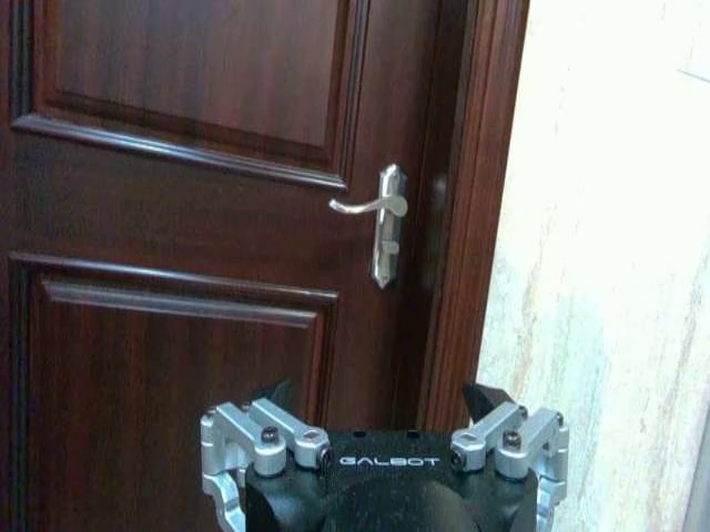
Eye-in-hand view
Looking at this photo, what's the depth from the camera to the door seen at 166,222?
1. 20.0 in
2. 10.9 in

1. 20.0 in

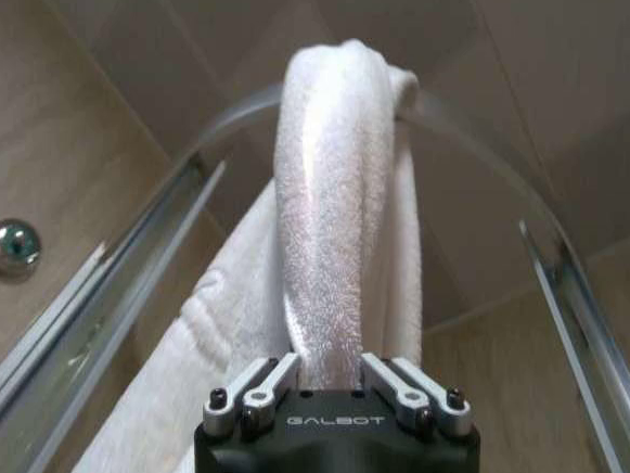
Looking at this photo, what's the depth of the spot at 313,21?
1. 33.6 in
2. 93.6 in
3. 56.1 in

1. 33.6 in

